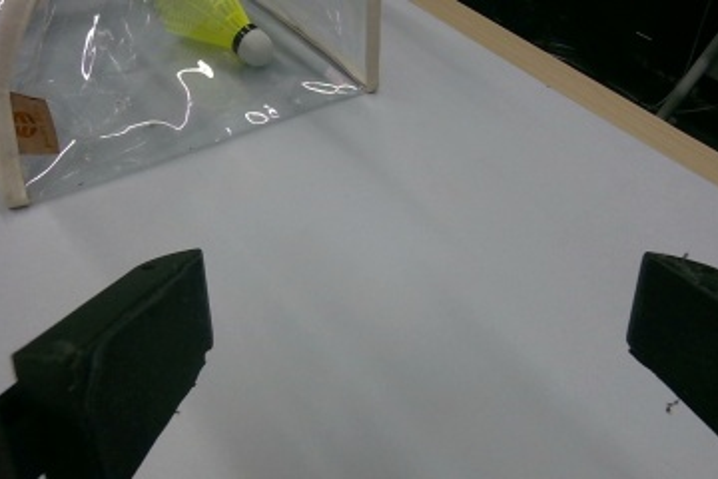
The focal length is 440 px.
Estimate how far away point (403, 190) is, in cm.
27.8
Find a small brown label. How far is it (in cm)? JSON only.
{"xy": [28, 124], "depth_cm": 22.6}
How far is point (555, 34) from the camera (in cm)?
180.2
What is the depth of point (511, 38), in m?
0.480
